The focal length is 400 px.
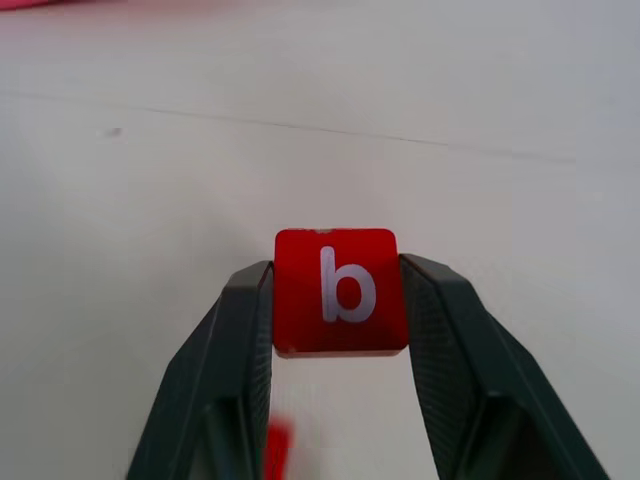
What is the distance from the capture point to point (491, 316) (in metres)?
0.07

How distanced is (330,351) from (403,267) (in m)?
0.03

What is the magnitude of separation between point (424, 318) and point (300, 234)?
0.126 feet

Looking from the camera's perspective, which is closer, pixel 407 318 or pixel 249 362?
pixel 249 362

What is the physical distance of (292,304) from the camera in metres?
0.10

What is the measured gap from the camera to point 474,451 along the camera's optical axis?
63 mm

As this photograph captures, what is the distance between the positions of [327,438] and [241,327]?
49 mm

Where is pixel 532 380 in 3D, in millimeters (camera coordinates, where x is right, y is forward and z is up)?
(34, 60, -22)

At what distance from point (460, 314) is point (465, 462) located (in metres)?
0.02

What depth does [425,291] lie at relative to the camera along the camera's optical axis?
78mm

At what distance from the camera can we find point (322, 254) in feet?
0.33

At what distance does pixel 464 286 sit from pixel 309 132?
0.17m

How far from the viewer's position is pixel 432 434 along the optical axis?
7.5 centimetres

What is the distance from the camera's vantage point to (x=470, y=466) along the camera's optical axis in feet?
0.21

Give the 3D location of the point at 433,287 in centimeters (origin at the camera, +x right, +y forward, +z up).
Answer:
(2.2, 7.4, -0.9)

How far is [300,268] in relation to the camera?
0.322 feet

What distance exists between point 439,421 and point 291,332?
0.04 meters

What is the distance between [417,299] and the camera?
0.09 m

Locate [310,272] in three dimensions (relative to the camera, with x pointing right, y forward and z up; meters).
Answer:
(-0.001, 0.098, -0.008)
